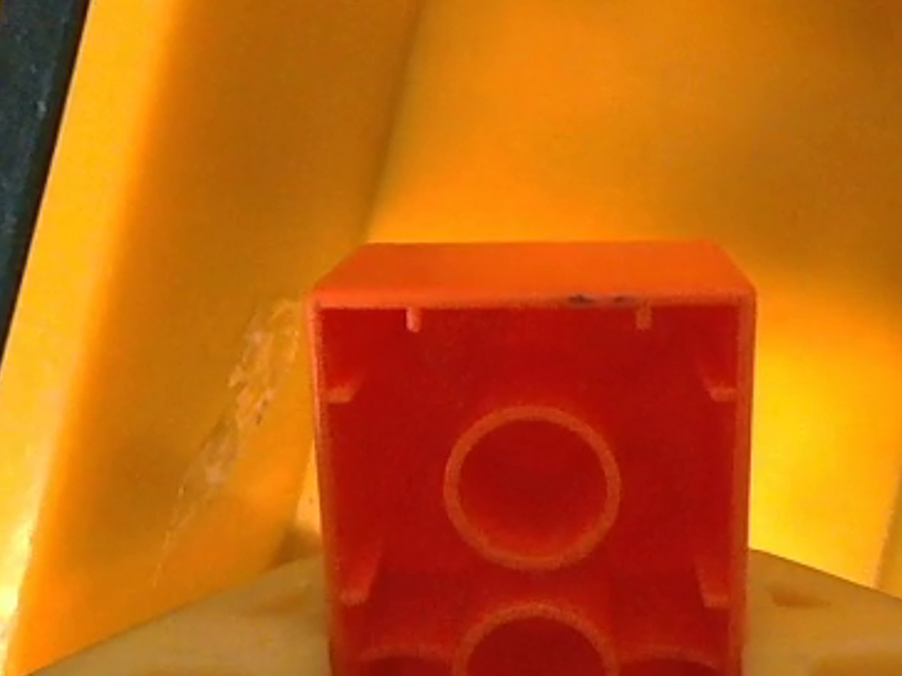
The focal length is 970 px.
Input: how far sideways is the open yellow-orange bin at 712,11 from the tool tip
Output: right 0.032 m
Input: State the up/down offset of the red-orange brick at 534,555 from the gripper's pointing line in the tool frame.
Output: up 0.024 m
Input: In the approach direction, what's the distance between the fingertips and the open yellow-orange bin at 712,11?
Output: approx. 0.092 m
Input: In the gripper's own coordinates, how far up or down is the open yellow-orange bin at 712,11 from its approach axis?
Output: up 0.037 m
